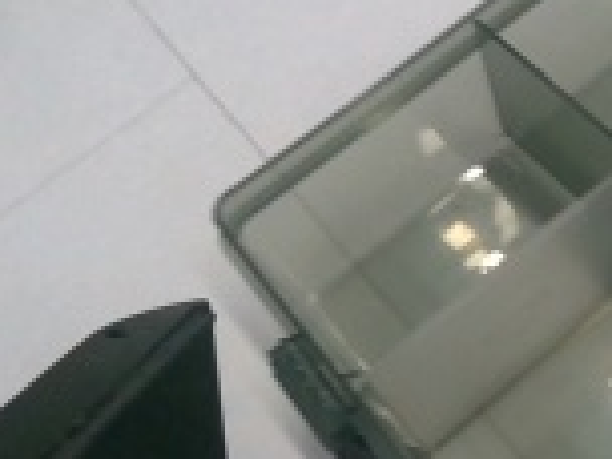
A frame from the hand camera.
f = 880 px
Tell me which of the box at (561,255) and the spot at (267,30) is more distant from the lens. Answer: It's the spot at (267,30).
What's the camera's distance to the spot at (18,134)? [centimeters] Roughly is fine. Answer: 27 cm.
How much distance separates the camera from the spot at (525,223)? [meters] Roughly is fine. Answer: 0.19 m, roughly.
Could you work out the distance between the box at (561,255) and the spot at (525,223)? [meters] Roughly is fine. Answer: Around 0.04 m.
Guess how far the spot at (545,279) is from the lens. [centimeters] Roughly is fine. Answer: The camera is 15 cm from the spot at (545,279).
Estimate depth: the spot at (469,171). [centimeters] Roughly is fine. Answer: It's roughly 20 cm from the lens.
